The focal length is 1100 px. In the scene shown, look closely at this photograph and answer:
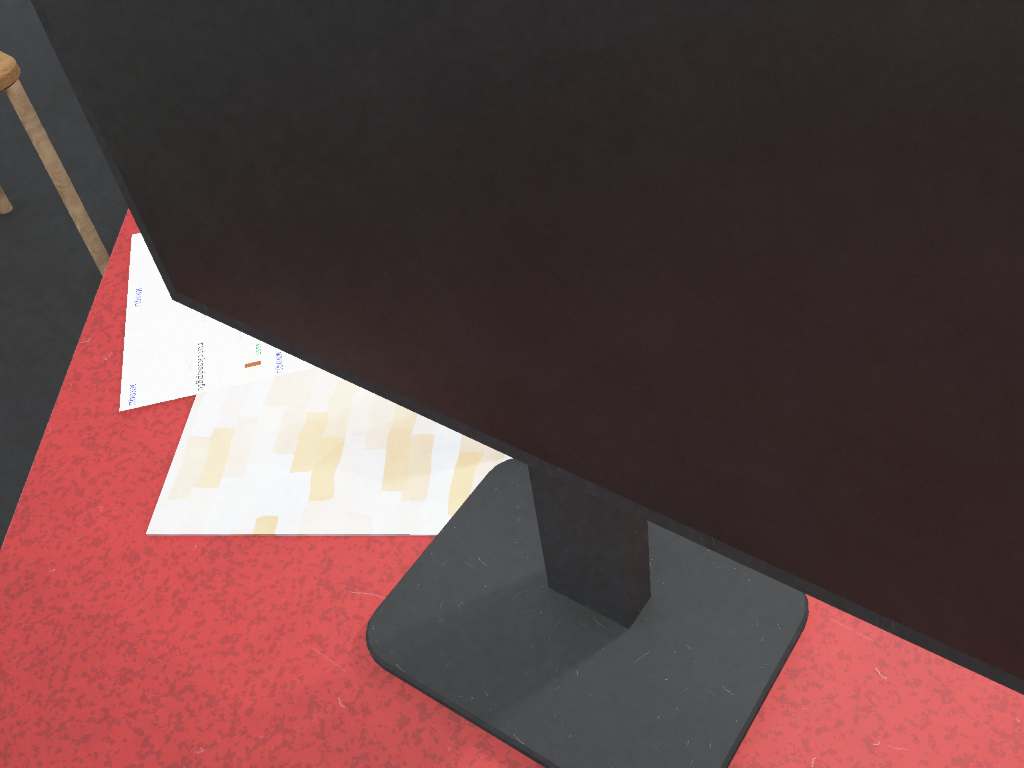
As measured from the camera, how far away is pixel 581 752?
0.58m

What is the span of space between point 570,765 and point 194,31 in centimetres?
40.2

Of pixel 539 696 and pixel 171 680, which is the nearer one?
pixel 539 696

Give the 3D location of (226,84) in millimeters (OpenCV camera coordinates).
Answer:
(-122, -128, 469)

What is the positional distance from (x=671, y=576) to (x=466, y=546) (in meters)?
0.13

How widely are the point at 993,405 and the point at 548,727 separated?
1.093ft

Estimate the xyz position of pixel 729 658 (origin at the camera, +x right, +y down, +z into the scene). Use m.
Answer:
(0.120, 0.152, 0.606)

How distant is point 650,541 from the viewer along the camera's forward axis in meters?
0.66

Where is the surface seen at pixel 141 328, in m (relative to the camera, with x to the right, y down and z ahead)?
(-0.292, -0.044, 0.864)

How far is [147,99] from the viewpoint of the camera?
0.52 m

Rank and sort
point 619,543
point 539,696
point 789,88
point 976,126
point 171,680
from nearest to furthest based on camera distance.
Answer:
point 976,126 < point 789,88 < point 619,543 < point 539,696 < point 171,680

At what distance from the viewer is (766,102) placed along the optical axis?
1.034 feet

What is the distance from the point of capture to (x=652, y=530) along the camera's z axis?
26.34 inches

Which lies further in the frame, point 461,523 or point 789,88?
point 461,523

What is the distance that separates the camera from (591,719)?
1.942ft

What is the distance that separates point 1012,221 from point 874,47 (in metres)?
0.06

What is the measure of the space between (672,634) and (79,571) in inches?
15.14

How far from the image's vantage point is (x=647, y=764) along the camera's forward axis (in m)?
0.57

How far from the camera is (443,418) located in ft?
1.84

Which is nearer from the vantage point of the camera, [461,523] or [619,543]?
[619,543]

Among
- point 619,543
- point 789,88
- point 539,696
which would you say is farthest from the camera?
point 539,696

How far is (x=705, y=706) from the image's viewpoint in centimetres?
58.9

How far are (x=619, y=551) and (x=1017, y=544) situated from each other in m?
0.23
